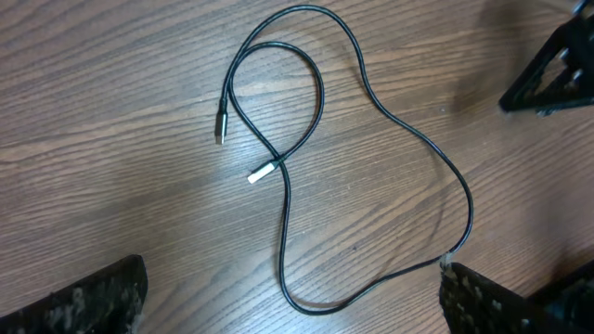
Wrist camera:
With respect to the gripper, is the metal-tipped plug seen at [264, 170] located on the left or on the right?
Answer: left
How much distance separates the camera from the metal-tipped plug seen at [264, 170]? Roughly is fine. Say it as you would aloud.
Answer: thirty centimetres
